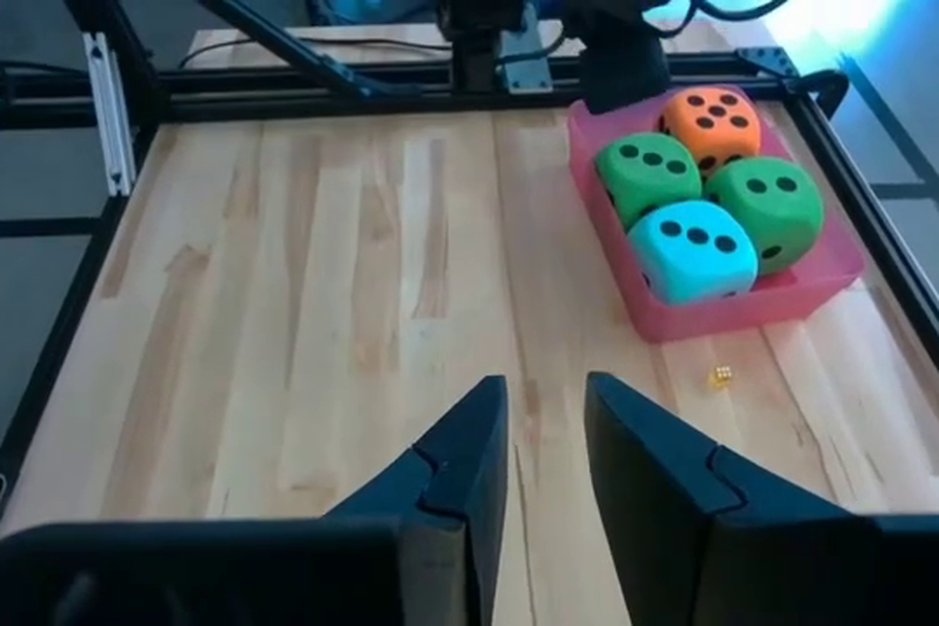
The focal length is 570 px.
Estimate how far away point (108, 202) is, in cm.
56.1
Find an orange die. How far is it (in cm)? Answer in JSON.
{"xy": [708, 119], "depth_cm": 52.0}
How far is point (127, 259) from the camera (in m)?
0.52
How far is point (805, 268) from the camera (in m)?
0.51
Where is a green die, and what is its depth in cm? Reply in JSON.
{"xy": [762, 188], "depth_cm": 47.9}
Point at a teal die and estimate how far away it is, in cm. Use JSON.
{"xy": [692, 246], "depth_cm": 43.6}
